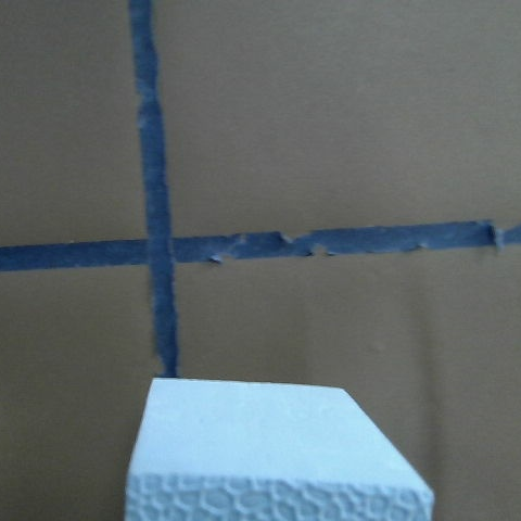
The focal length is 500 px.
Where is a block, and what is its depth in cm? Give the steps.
Position in the image: (228, 450)
Endpoints: (134, 449), (395, 449)
Size in the image = 395 − 134 = 261 px
True size ≈ 5.7 cm
Distance from the camera = focal length × true size / size in the image = 500 × 5.7 / 261 = 10.9 cm
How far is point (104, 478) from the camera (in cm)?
19.6
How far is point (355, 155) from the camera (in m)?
0.192
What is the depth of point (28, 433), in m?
0.198
